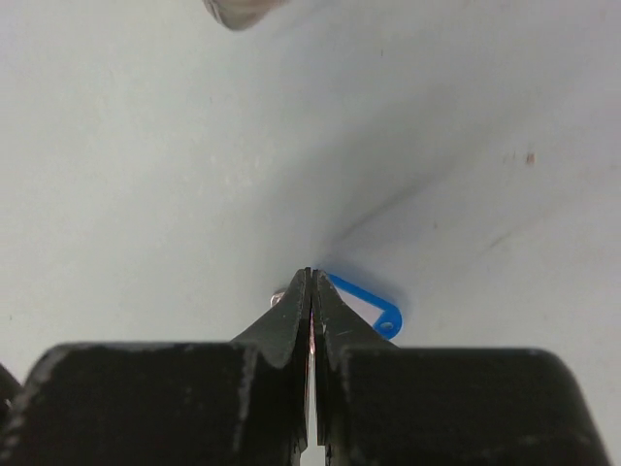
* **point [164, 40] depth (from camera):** 5.6 in
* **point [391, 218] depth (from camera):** 6.5 in
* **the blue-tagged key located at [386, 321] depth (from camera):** 6.8 in
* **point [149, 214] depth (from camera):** 6.2 in
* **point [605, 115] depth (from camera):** 6.3 in
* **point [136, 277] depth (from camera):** 6.5 in
